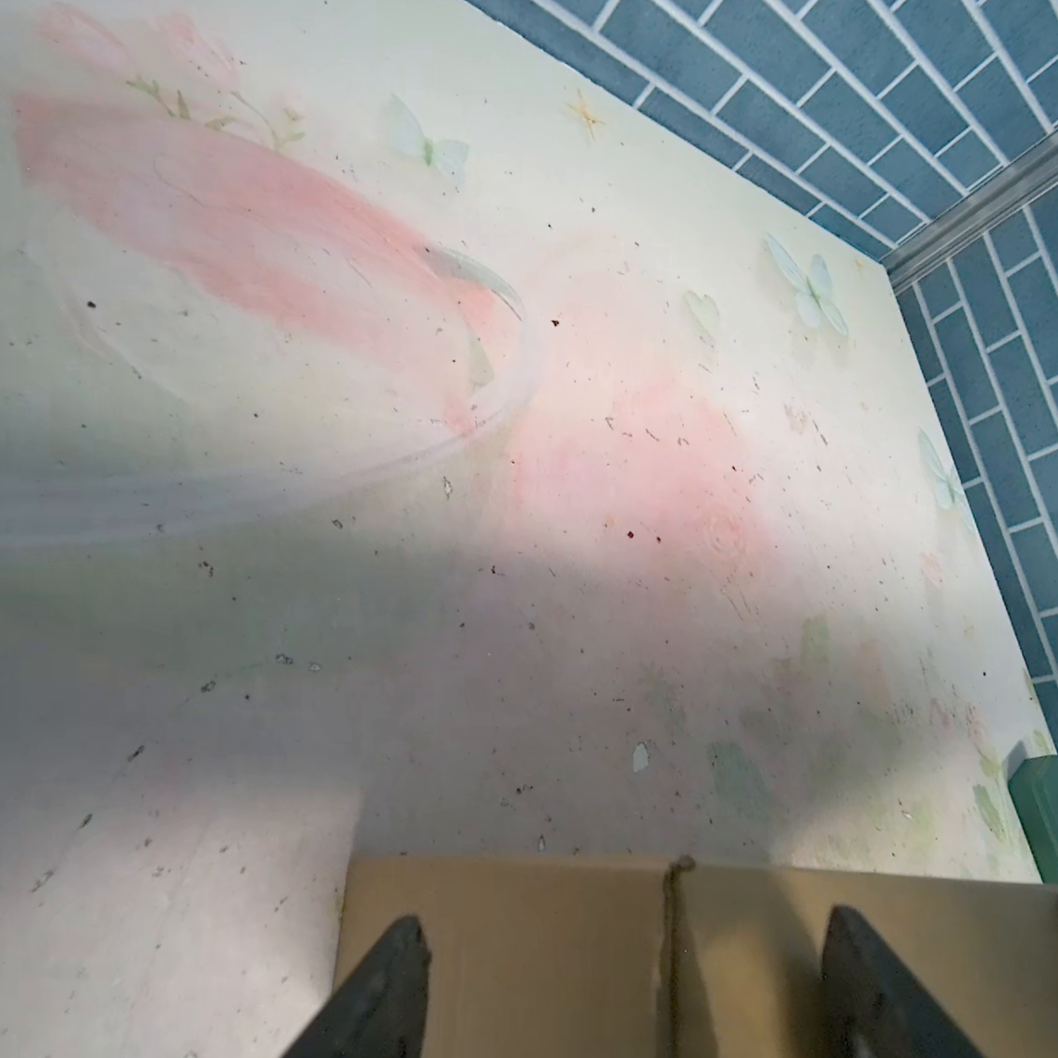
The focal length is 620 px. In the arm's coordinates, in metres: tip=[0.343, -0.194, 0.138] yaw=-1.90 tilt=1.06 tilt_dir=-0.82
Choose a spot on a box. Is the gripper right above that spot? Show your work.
Box: pixel (608, 968)
Going straight down, the gripper lands at: (613, 940)
Error right in the picture: about 0.004 m
Error up in the picture: about -0.004 m
Picture right, in the arm's axes = (cos(yaw), sin(yaw)) = (cos(-1.90), sin(-1.90)) = (-0.323, -0.946)
Picture up, in the arm's axes = (-sin(yaw), cos(yaw)) = (0.946, -0.323)
Move = error right * picture right + error up * picture up = 0.004 * (-0.323, -0.946) + (-0.004) * (0.946, -0.323) = (-0.005, -0.002) m
Target = tip + move = (0.343, -0.194) + (-0.005, -0.002) = (0.338, -0.196) m
Distance to move = sqrt((-0.005)^2 + (-0.002)^2) = 0.005 m
Lined up (within 0.02 m)? 0.005 < 0.02, so yes
